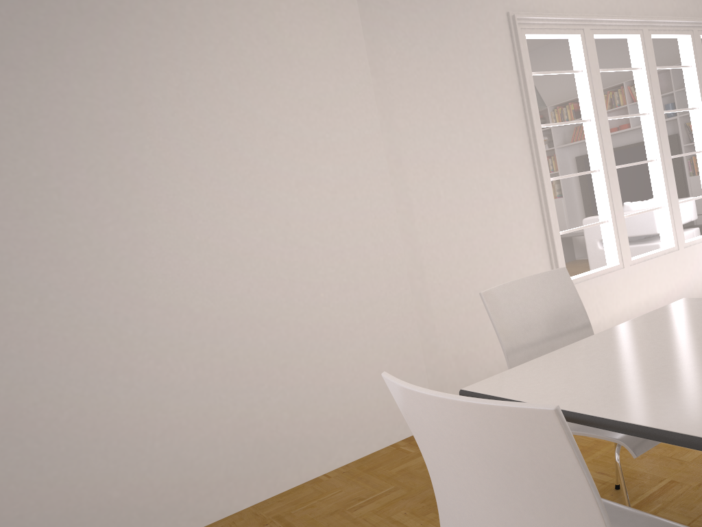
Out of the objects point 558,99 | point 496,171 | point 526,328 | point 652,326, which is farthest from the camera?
point 558,99

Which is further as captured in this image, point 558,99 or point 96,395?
point 558,99

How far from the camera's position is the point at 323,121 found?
3297 mm

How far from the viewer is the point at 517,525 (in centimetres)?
112

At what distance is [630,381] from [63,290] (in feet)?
7.20

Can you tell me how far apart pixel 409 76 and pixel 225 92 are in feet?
4.39

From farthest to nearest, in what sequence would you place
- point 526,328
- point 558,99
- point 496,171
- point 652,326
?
1. point 558,99
2. point 496,171
3. point 526,328
4. point 652,326

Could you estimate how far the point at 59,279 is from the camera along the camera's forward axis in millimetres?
2576

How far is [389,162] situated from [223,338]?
1513 mm

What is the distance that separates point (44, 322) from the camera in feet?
8.32

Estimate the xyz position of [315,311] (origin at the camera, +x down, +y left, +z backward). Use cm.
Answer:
(32, 19, -320)

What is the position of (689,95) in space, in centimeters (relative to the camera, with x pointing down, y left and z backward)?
(-143, -313, -562)

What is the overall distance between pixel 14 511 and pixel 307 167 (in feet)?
6.64

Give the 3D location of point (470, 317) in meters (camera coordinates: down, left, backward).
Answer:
(0.44, -0.79, -4.00)

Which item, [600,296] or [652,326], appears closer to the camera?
[652,326]

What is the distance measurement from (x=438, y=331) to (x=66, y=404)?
85.9 inches

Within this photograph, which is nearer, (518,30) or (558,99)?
(518,30)

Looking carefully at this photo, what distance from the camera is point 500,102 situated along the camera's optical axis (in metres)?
4.26

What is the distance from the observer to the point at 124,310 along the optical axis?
8.87 ft

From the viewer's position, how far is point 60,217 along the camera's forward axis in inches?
102

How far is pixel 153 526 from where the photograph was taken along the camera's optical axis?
8.90 ft

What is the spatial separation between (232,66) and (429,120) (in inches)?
55.4

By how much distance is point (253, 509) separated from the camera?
2.91 m
